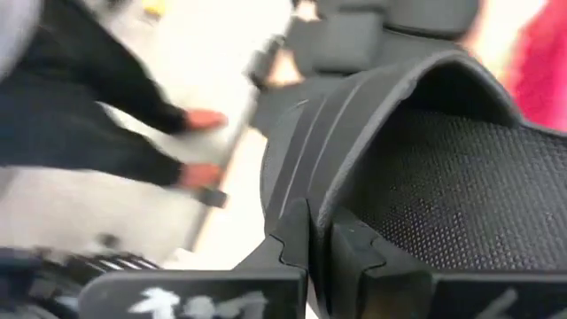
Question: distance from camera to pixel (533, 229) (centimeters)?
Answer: The camera is 10.5 centimeters from pixel (533, 229).

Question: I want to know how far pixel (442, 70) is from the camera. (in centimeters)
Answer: 10.4 centimeters.

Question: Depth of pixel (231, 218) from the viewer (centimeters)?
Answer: Roughly 44.3 centimeters.

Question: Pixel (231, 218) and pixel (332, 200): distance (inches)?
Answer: roughly 14.9 inches

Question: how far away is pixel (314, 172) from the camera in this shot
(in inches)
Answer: That's 4.1 inches.

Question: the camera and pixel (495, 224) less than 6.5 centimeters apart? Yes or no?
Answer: no

